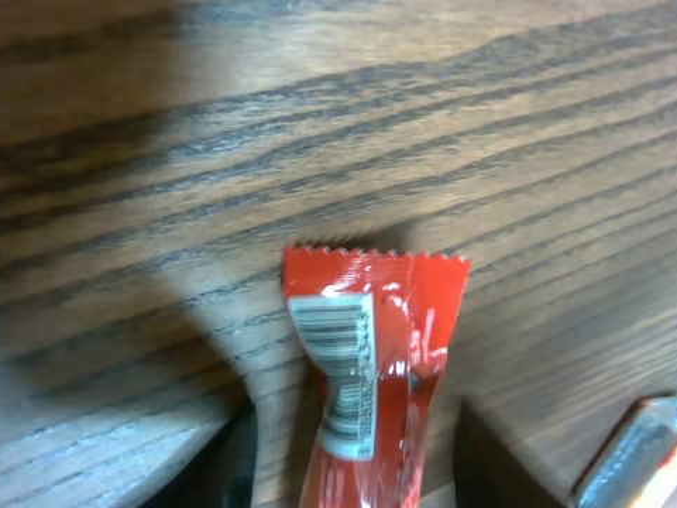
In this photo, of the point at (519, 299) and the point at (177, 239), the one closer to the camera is the point at (177, 239).
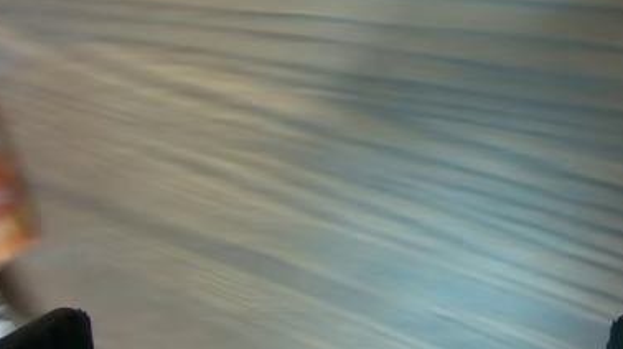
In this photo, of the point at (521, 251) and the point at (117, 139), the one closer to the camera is the point at (521, 251).
